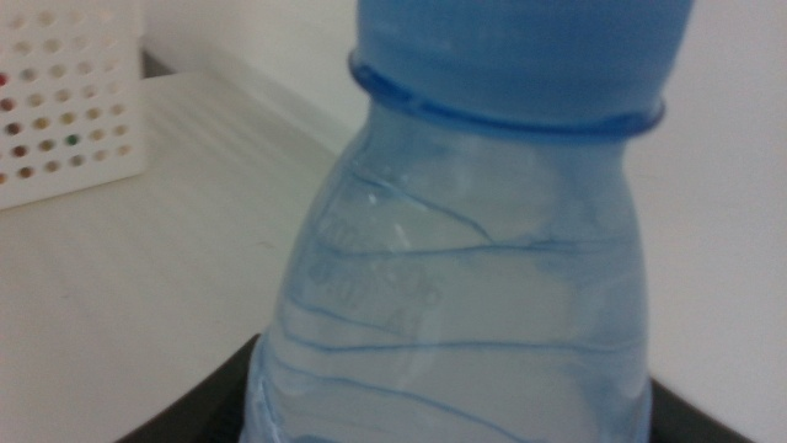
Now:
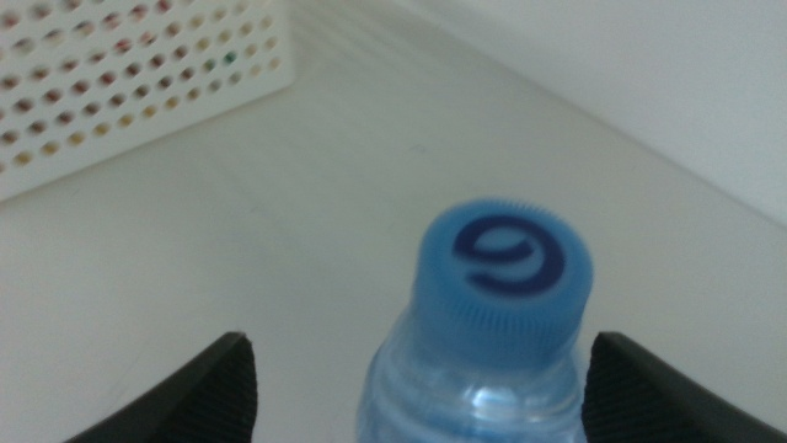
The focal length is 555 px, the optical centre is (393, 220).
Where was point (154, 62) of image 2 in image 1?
out of view
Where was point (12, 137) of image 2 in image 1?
out of view
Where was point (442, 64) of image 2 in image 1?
[302, 169]
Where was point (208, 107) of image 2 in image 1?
[42, 187]
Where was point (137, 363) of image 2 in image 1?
out of view
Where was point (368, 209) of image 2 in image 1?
[193, 301]
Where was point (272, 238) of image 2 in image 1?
[78, 325]
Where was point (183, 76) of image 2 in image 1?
[15, 153]
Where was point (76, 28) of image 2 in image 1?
out of view
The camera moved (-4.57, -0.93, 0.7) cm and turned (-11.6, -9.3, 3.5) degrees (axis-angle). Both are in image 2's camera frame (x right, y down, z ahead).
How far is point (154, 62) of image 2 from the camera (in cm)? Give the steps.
Same point in image 1: out of view, so can't triangulate
Estimated depth ≈ 33.8 cm
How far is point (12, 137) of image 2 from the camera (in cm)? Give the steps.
Same point in image 1: out of view, so can't triangulate
Estimated depth ≈ 30.8 cm
